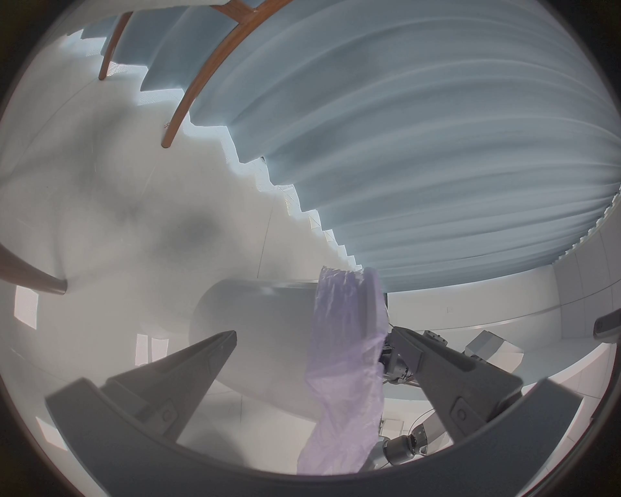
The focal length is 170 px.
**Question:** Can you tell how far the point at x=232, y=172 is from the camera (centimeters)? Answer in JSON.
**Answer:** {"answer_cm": 51.5}

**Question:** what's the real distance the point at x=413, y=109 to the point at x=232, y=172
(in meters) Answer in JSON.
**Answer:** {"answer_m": 0.594}

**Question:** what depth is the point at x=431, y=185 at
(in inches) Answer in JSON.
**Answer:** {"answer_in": 23.1}

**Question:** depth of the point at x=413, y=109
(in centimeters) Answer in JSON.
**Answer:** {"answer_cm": 32.9}

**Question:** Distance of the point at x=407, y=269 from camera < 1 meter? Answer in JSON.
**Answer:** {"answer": false}

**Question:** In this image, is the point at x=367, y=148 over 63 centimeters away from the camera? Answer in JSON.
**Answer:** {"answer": false}

